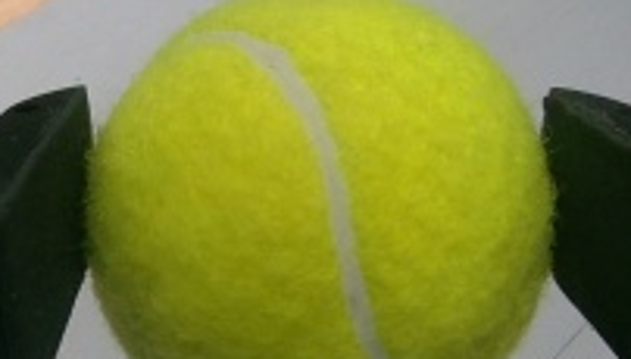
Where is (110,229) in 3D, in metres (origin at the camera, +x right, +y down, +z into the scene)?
(-0.023, 0.006, 0.074)

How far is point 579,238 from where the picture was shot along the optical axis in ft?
0.30

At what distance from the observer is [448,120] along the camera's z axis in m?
0.07

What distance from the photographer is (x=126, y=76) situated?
0.33m

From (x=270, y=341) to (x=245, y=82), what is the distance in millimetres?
26

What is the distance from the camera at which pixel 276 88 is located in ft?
0.22

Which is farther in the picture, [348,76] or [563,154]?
[563,154]

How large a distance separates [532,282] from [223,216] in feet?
0.12

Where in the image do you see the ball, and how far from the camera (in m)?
[320,216], 0.064 m

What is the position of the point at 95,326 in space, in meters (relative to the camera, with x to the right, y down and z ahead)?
(-0.088, 0.058, 0.263)

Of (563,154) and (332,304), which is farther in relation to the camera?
(563,154)

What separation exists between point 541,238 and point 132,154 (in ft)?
0.16

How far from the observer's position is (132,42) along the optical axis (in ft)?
1.13

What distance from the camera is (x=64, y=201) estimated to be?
0.08 meters

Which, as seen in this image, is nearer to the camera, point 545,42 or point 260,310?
point 260,310

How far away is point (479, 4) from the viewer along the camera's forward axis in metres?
0.37

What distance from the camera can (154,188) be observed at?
2.70 inches

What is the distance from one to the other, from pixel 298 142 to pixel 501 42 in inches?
12.21
